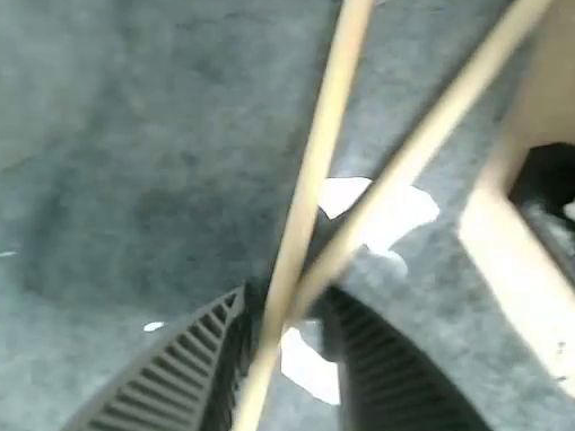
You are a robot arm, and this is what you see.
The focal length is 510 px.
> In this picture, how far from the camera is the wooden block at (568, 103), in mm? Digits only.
117
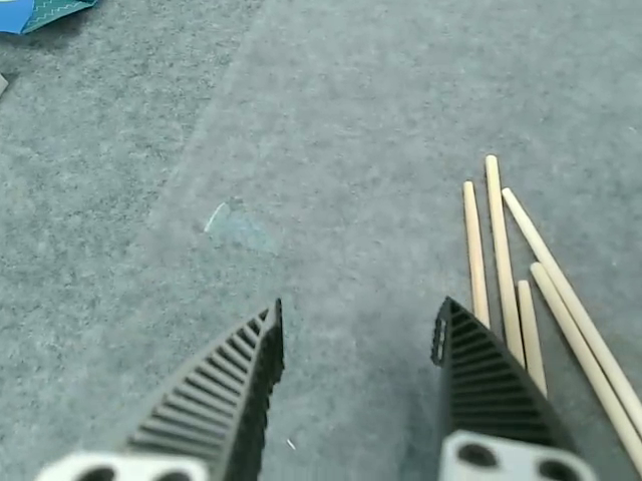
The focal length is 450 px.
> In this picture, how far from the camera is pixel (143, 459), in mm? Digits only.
71
